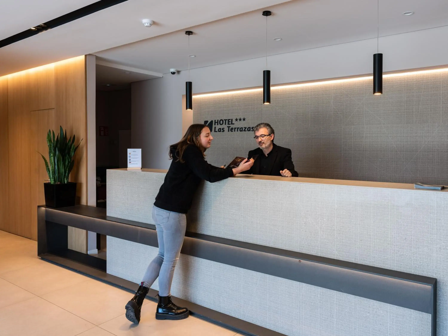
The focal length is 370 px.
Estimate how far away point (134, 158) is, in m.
4.078
